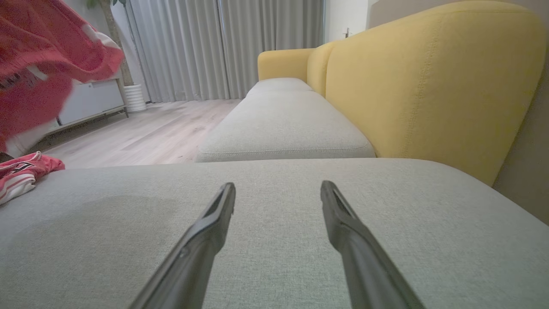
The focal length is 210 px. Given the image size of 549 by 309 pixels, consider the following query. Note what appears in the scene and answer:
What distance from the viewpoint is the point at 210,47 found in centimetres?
332.6

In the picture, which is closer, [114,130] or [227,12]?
[114,130]

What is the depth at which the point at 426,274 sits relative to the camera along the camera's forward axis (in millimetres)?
194

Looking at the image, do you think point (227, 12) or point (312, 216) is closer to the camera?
point (312, 216)

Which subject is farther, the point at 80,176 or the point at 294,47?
the point at 294,47

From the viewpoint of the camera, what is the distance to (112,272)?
0.207 m

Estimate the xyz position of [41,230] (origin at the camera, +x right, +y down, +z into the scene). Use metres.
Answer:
(-0.311, 0.078, 0.265)

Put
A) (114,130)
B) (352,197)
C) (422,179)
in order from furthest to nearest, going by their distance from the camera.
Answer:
1. (114,130)
2. (422,179)
3. (352,197)

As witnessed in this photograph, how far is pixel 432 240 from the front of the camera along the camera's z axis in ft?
0.752

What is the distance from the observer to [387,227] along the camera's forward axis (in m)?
0.250

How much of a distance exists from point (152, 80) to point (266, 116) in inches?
146.73

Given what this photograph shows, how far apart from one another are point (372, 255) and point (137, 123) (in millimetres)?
2900

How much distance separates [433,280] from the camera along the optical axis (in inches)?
7.45

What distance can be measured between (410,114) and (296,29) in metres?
3.360

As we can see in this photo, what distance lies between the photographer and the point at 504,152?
51.1 cm

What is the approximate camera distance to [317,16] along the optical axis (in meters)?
3.100

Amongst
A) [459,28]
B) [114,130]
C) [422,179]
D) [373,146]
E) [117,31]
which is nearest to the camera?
[422,179]

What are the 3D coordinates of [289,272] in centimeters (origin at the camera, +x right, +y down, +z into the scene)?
(1.4, 9.6, 20.2)

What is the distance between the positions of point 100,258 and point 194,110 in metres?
2.973

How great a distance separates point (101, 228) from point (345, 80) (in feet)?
3.454

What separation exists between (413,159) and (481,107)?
0.693 feet

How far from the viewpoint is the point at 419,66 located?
47.0 centimetres

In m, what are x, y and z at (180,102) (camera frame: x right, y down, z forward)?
(-1.634, -1.210, 3.643)
